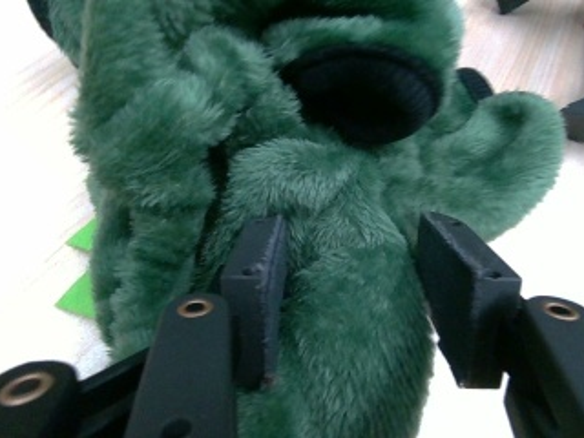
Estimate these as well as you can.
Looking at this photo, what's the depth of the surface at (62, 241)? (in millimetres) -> Around 128 mm.
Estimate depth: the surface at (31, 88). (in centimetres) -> 16 cm, roughly.
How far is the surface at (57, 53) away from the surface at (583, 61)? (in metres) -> The distance is about 0.25 m.
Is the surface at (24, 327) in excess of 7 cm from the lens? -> yes
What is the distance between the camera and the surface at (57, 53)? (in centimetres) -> Approximately 17 cm.
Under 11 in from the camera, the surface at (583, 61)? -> yes
